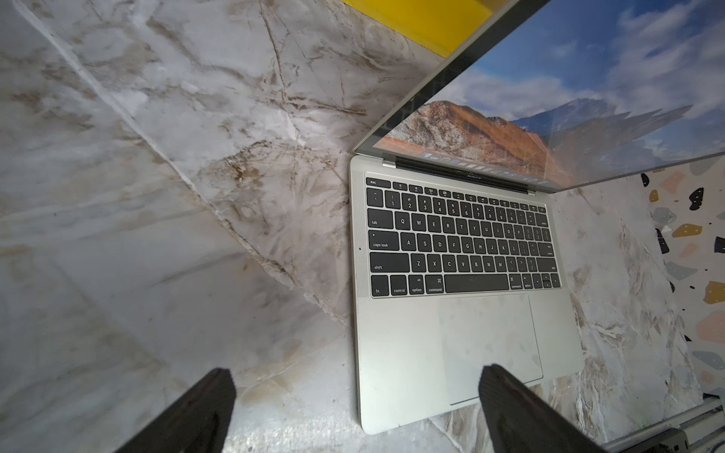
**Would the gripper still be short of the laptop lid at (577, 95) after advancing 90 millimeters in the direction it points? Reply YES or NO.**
YES

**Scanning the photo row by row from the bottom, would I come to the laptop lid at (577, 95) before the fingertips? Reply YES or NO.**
NO

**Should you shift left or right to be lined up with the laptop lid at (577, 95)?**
Right

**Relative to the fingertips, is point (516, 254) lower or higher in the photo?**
Higher

